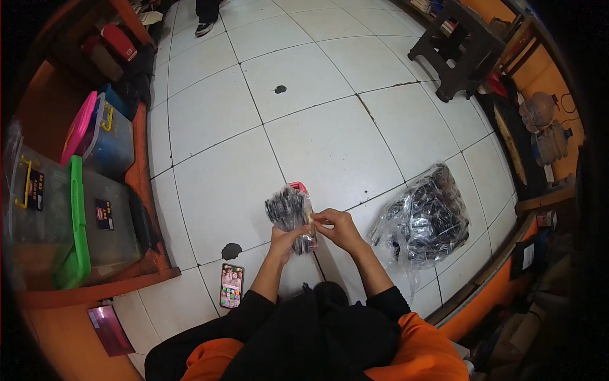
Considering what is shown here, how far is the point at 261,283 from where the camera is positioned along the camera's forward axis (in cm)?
37.4

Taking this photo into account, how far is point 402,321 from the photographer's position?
0.24 m

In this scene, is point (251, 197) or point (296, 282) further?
point (251, 197)

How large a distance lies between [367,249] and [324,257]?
22.0 cm

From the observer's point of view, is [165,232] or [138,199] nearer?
[138,199]

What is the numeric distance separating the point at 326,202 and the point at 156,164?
71.0cm

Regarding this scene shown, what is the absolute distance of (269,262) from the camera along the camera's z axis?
416mm

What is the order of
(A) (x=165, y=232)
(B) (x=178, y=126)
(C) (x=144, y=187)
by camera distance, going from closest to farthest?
1. (C) (x=144, y=187)
2. (A) (x=165, y=232)
3. (B) (x=178, y=126)

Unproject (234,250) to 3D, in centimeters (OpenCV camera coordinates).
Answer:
(-18.7, 19.8, 59.9)

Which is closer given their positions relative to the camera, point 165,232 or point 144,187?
point 144,187

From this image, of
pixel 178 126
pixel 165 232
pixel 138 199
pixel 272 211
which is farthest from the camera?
pixel 178 126

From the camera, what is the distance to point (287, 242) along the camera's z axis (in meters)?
0.45

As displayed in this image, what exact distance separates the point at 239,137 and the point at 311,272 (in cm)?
53.3

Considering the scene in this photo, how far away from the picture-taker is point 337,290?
1.703ft

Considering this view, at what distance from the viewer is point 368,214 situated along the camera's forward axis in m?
0.61

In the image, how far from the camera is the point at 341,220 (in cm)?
39.7

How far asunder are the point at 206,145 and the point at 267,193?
0.31m

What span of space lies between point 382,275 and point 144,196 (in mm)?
759

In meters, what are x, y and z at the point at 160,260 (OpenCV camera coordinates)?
(-0.435, 0.235, 0.503)

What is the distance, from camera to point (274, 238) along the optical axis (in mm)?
458

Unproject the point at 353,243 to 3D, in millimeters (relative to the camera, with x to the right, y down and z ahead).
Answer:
(131, 114, 392)

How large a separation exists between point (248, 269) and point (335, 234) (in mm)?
329

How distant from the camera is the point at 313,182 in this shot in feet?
2.09
